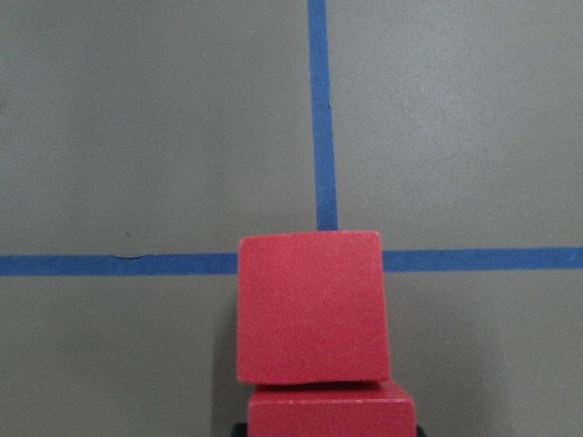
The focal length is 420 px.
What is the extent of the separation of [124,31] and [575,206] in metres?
0.251

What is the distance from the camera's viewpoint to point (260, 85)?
0.222 meters

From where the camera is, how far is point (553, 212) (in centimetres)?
19.5

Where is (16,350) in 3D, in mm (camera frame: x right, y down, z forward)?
(-127, 62, 194)

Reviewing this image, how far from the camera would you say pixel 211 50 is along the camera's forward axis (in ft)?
0.754

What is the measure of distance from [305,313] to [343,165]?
90 mm

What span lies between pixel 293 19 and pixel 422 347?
0.597 ft

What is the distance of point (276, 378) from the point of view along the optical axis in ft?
0.455

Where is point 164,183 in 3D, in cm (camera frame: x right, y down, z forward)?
(-6.4, -1.7, 21.1)

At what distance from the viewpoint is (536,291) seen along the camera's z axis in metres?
0.186

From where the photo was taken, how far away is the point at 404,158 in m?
0.206

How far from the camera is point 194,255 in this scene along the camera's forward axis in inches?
7.89

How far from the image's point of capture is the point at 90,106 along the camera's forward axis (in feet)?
0.740

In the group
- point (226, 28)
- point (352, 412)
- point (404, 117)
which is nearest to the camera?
point (352, 412)

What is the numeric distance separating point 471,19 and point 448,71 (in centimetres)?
3.5

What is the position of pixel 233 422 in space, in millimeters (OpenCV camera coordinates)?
(-25, 88, 180)

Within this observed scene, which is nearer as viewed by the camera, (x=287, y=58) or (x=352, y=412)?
(x=352, y=412)

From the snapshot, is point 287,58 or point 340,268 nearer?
point 340,268

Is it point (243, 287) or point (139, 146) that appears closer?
point (243, 287)

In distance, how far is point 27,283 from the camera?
7.94 inches

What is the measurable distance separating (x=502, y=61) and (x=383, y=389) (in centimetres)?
17.7

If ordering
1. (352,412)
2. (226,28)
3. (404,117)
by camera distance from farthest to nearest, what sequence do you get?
(226,28) → (404,117) → (352,412)

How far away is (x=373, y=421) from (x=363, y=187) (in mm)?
110
